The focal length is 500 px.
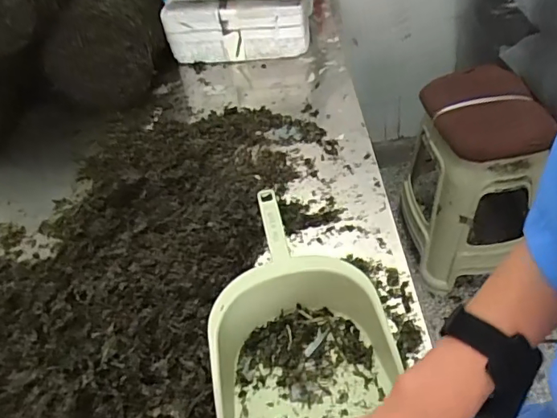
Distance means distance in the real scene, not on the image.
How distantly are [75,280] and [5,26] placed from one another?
1.808 ft

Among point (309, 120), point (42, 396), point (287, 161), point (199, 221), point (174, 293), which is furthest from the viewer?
point (309, 120)

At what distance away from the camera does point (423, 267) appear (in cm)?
150.7

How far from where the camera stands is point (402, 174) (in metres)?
1.979

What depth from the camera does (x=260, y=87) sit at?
4.128ft

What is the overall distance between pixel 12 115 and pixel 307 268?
30.42 inches

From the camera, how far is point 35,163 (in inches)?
41.25

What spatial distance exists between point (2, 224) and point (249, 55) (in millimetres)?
665

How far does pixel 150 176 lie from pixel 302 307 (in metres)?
0.402

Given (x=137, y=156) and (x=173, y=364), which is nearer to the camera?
(x=173, y=364)

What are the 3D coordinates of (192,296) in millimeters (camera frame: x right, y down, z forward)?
(-123, 126, 729)

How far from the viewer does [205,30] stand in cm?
119.3

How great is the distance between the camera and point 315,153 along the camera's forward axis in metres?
0.936

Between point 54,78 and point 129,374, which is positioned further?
point 54,78

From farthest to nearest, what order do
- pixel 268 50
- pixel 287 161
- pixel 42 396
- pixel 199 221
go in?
pixel 268 50
pixel 287 161
pixel 199 221
pixel 42 396

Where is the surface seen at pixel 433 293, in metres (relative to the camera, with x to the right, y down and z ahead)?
(0.481, 0.260, 1.510)

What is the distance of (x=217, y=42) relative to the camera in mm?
1218

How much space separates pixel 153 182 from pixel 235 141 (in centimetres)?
18.9

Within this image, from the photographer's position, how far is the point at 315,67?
1.180 metres

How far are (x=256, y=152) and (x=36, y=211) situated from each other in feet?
1.353

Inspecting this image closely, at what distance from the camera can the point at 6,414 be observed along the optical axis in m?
0.634

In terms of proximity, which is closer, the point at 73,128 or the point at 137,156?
the point at 137,156

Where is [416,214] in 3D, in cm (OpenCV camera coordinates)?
(45.5, 1.7, 160.5)
